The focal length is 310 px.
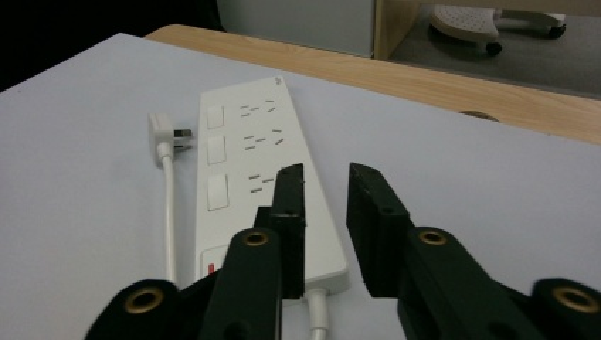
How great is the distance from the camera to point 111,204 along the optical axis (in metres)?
0.251

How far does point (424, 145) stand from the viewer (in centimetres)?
25.4

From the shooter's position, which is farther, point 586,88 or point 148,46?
point 586,88

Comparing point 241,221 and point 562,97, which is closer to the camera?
point 241,221

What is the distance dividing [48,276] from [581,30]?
2.183 meters

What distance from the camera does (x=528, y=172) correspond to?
224mm

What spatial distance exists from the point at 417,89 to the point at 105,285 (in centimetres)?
33.7

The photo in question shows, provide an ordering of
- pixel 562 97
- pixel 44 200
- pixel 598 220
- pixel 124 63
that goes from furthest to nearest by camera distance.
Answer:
pixel 124 63 → pixel 562 97 → pixel 44 200 → pixel 598 220

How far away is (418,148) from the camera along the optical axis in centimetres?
25.4

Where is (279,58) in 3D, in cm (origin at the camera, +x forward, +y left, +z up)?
(42.8, 2.8, 15.4)

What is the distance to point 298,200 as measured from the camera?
3.31 inches

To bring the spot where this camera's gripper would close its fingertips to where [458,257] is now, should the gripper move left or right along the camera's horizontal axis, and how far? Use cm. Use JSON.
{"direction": "right", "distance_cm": 2.3}

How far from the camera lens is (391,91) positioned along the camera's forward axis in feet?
1.130

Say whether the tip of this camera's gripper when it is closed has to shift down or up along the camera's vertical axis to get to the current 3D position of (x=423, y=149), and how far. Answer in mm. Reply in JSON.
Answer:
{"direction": "up", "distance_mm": 23}

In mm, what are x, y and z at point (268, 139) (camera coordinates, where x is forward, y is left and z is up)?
(243, 25, 24)

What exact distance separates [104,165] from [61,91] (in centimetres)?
19.7

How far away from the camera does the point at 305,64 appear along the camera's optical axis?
0.408 metres

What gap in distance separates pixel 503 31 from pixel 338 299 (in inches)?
76.76

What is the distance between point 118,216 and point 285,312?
0.156 metres

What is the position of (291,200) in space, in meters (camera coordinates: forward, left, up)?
(0.084, 0.002, -0.008)

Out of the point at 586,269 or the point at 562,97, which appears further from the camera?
the point at 562,97

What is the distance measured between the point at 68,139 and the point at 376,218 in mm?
364

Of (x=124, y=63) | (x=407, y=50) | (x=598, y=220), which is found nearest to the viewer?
(x=598, y=220)

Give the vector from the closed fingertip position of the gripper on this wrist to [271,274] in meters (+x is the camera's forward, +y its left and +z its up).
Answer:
(-0.053, 0.014, -0.014)

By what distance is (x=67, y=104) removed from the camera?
0.375m

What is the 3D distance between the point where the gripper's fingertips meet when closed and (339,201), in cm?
11.6

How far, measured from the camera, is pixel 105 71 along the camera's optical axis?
16.65 inches
